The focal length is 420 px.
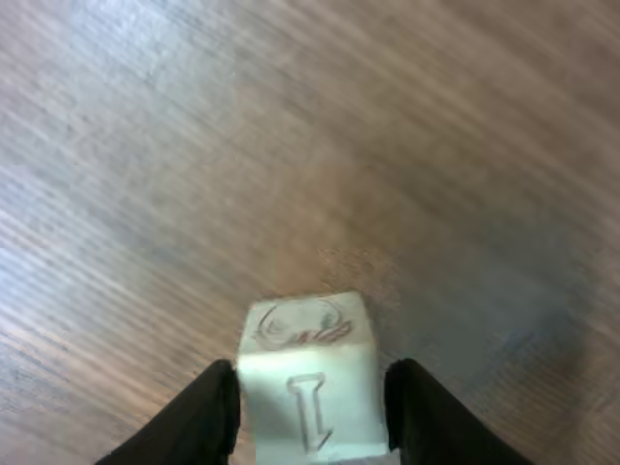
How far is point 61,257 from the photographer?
0.116 m

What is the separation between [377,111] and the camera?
0.108 meters

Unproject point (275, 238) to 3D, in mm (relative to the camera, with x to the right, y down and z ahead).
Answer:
(-9, 2, 115)

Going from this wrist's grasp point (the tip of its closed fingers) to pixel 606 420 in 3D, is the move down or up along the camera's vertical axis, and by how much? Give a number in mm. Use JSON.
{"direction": "down", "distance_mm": 26}

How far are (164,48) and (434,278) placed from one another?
0.093 metres

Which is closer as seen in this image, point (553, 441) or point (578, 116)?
point (578, 116)

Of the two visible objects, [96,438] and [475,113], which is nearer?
[475,113]

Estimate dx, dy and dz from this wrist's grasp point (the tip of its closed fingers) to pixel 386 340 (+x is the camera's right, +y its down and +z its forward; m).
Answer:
(0.021, -0.002, 0.027)

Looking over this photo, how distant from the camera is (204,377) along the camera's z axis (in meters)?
0.082

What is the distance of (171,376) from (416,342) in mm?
73

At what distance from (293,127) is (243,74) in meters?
0.018

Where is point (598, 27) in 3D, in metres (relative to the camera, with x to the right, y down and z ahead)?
(0.073, -0.052, 0.103)

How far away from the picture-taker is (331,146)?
10.9cm

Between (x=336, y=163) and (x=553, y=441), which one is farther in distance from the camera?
(x=553, y=441)

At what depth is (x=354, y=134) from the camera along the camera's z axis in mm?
109

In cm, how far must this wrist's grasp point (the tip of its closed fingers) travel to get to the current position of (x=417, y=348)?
4.2

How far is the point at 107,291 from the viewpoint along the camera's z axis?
0.118 m

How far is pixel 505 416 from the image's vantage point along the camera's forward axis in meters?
0.129

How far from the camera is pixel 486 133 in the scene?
109mm

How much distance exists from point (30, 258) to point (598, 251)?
0.522 feet

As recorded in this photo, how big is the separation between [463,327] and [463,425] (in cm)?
6.2

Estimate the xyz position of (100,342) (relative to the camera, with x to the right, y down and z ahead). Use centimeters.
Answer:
(-6.0, 3.2, 12.2)

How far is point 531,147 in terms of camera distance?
0.110 meters

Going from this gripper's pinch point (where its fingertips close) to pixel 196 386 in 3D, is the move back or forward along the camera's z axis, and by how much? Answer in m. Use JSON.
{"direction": "back", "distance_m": 0.017}

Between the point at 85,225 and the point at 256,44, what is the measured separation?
0.215ft
